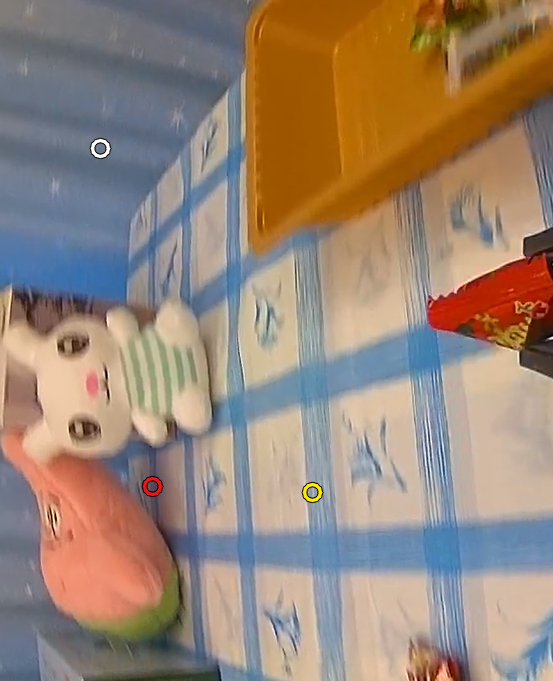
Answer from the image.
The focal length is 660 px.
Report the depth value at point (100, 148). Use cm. roughly 87.7 cm
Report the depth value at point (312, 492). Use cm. roughly 45.9 cm
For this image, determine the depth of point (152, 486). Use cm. roughly 73.2 cm
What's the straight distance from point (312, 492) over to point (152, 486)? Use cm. roughly 32.5 cm
